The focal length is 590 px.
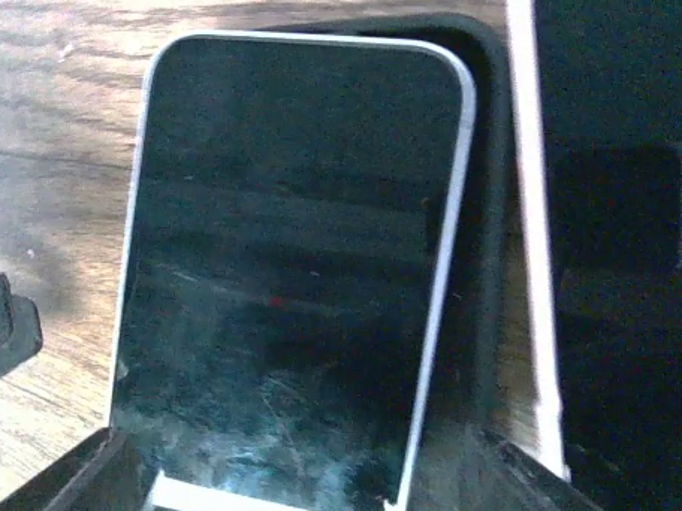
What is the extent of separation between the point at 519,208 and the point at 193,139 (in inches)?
2.73

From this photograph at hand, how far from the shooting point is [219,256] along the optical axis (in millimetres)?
126

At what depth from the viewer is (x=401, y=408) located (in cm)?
11.8

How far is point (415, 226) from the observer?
0.376 feet

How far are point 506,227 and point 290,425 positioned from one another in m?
0.060

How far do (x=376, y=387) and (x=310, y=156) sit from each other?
49 millimetres

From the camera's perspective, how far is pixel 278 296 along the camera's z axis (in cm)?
12.3

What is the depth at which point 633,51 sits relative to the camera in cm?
10.0

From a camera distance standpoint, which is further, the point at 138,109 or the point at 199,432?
the point at 138,109

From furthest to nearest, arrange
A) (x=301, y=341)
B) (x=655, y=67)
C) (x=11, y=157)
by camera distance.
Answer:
(x=11, y=157) > (x=301, y=341) > (x=655, y=67)

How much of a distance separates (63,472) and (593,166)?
0.095m

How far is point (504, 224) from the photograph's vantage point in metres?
0.116

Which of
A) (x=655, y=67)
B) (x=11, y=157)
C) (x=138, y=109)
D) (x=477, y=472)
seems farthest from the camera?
(x=11, y=157)

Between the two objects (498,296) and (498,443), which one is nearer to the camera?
(498,443)

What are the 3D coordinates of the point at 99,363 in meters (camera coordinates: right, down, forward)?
(-0.072, 0.032, 0.168)

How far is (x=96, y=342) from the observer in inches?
6.58

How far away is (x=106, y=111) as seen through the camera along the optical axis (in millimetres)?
159

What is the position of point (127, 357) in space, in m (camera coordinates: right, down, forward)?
(-0.050, 0.024, 0.133)

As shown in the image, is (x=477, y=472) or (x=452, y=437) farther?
(x=452, y=437)

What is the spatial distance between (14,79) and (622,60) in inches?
6.57

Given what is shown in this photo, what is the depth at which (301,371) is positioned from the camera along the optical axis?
123mm

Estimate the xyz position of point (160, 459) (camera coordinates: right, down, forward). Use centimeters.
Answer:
(-4.3, 4.8, 13.4)

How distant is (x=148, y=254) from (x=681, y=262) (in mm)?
103
